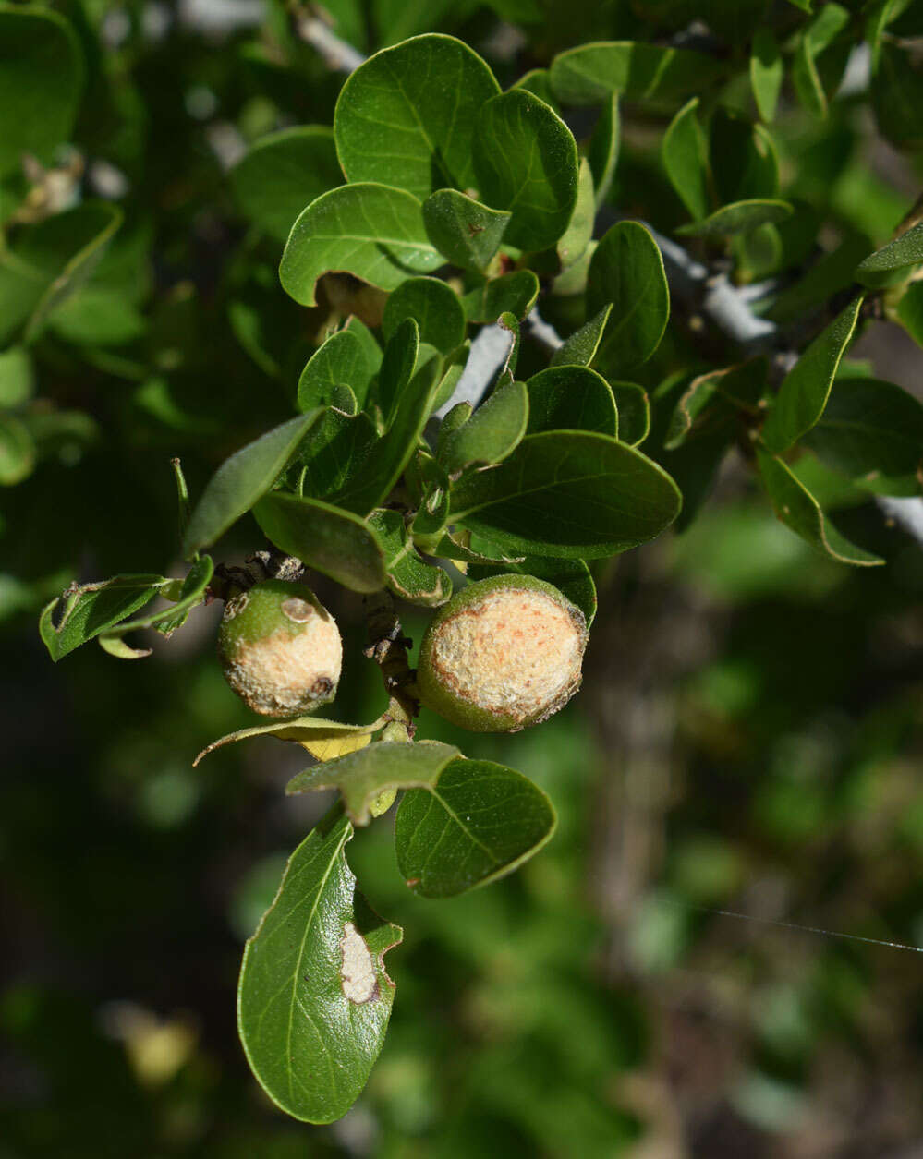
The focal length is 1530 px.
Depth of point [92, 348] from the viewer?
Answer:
about 29.8 cm
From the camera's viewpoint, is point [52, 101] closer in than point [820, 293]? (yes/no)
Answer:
no
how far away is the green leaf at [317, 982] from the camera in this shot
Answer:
about 20.1 cm
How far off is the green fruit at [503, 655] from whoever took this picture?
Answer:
about 19.1 cm
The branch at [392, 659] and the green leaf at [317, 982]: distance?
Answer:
about 4.4 cm
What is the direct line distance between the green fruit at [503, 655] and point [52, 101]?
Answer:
about 14.7 cm
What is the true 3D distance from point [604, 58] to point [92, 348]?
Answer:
about 11.9 cm
